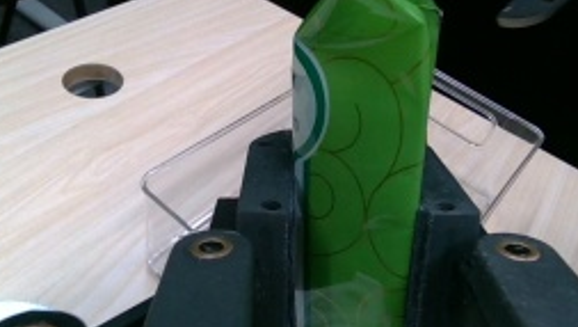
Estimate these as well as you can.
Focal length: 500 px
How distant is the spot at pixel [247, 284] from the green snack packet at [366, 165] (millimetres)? 28 mm
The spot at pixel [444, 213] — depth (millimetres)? 81 mm
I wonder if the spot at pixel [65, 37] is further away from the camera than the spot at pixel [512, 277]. yes
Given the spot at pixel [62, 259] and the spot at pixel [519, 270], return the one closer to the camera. the spot at pixel [519, 270]
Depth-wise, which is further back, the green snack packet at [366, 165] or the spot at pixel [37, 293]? the spot at pixel [37, 293]
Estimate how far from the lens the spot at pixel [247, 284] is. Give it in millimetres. 67 mm
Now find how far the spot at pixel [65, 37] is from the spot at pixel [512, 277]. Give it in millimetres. 490 mm
